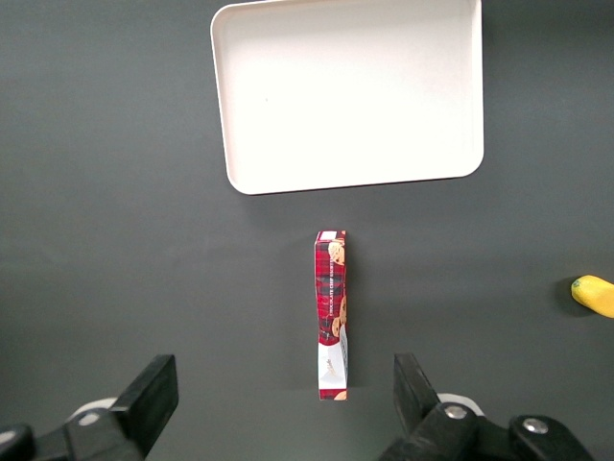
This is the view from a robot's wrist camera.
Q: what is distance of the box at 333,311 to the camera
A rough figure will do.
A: ~49 centimeters.
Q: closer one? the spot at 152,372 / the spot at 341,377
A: The spot at 152,372.
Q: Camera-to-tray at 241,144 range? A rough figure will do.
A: ~54 centimeters.
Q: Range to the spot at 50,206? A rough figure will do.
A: ~57 centimeters.
